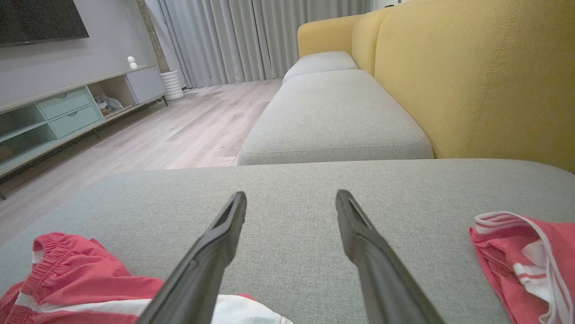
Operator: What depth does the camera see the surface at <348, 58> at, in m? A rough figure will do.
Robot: Approximately 1.88 metres.
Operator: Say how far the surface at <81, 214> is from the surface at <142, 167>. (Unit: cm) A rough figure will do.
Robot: Approximately 117 centimetres.
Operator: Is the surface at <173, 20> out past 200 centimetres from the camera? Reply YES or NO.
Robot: YES.
